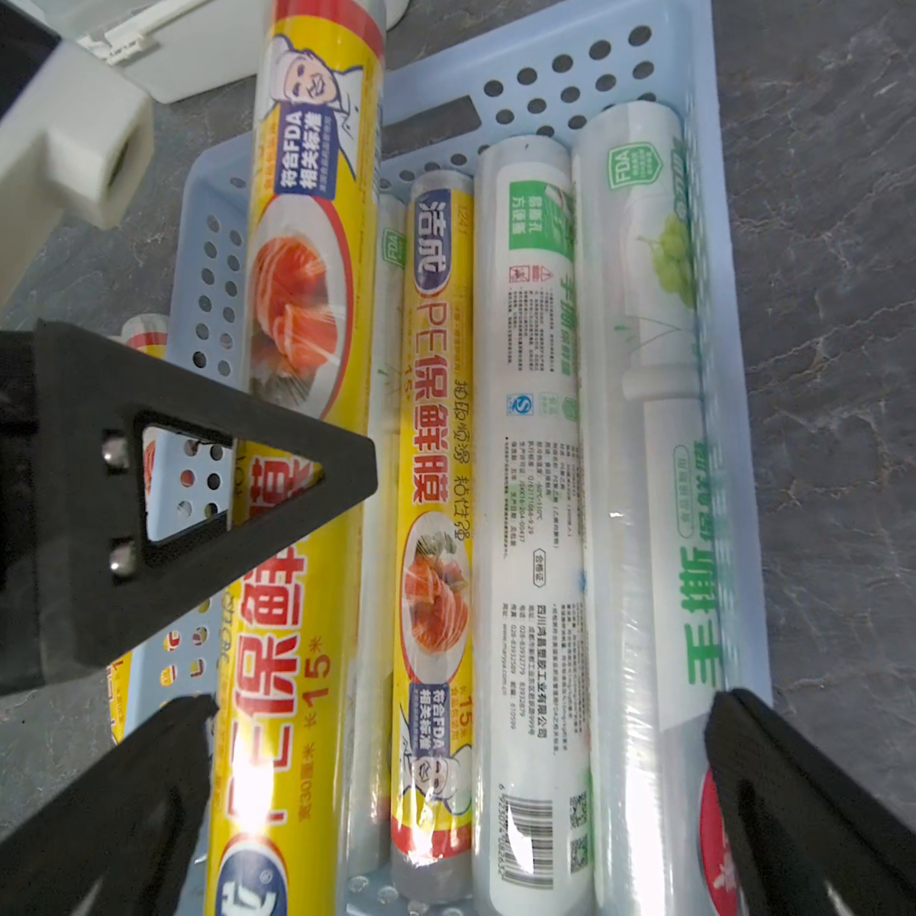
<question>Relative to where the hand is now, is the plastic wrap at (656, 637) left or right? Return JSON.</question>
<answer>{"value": "right"}</answer>
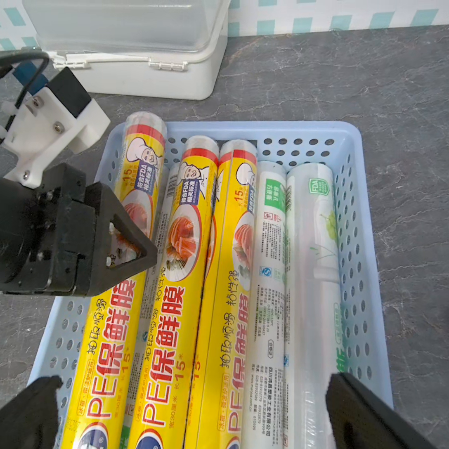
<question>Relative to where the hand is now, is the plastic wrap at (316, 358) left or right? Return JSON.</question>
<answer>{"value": "right"}</answer>
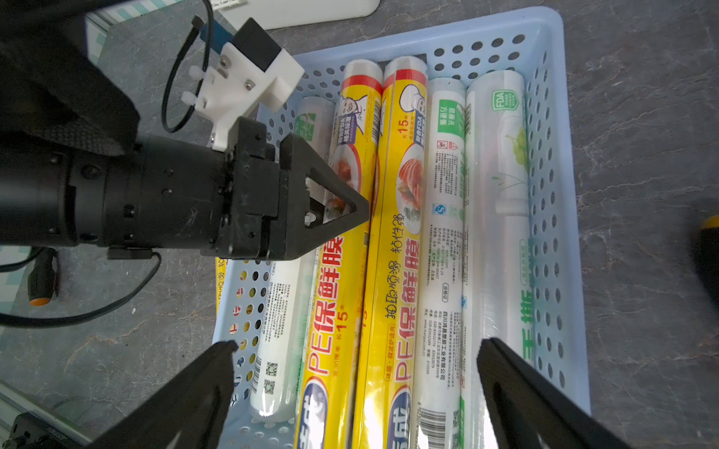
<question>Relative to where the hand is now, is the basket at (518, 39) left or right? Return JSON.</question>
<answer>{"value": "right"}</answer>
